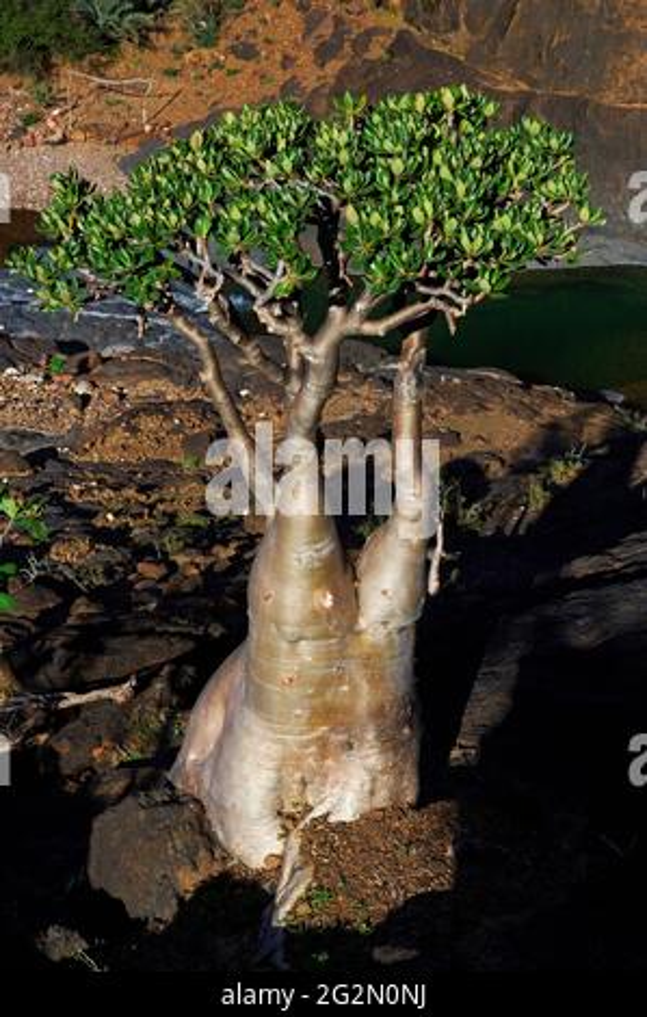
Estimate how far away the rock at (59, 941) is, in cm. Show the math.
Edges: (36, 944), (88, 944)
True size ≈ 31.7 cm
Size in the image = 88 − 36 = 52 px
Focal length ≈ 1400 px
Distance = focal length × true size ÷ size in the image = 1400 × 31.7 ÷ 52 = 853.5 cm
